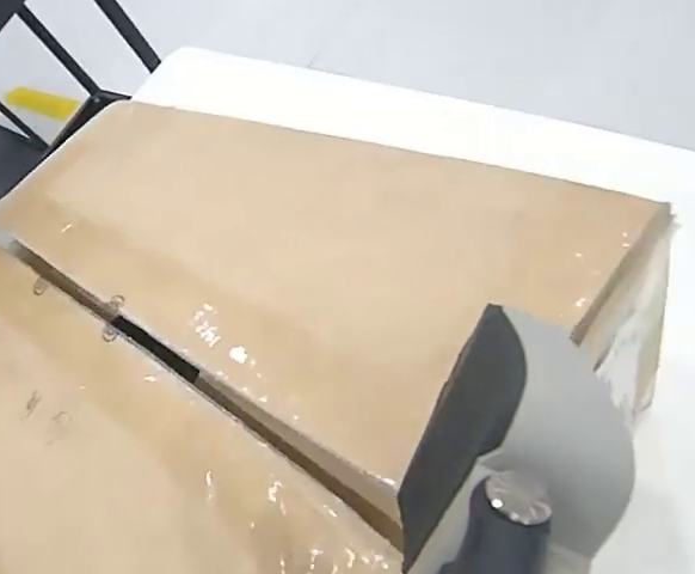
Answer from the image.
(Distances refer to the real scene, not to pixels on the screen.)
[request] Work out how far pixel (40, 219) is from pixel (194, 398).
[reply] 17.1 cm
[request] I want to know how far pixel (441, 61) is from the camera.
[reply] 143.4 cm
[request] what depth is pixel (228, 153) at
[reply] 28.4 cm
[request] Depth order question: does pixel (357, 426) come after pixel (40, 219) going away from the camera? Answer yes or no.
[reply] no
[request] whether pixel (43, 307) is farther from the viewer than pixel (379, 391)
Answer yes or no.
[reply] yes
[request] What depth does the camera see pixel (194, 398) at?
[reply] 21.1 cm
